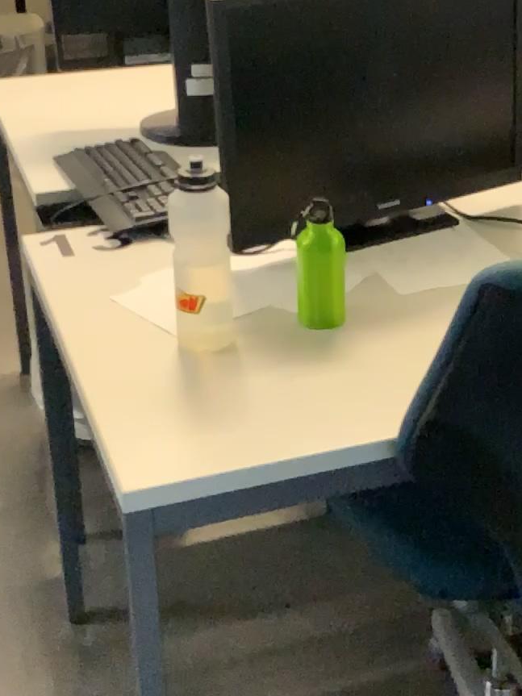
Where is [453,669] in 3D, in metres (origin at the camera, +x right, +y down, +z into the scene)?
(0.29, 0.49, 1.97)

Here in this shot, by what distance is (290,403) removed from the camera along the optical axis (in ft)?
5.11

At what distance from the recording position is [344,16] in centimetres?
188

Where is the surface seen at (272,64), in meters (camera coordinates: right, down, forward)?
(0.02, -0.41, 1.85)

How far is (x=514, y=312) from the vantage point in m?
1.27

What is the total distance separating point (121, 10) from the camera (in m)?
2.47

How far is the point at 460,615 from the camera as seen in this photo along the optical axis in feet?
6.78

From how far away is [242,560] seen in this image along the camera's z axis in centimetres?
248

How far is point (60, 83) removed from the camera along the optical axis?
9.22 feet

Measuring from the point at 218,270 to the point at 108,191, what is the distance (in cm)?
48

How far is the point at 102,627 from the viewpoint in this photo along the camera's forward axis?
235 cm

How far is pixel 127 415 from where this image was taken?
1.53m

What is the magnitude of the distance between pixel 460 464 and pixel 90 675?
1.04 meters

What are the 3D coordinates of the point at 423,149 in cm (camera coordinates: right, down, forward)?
(26, -32, 203)
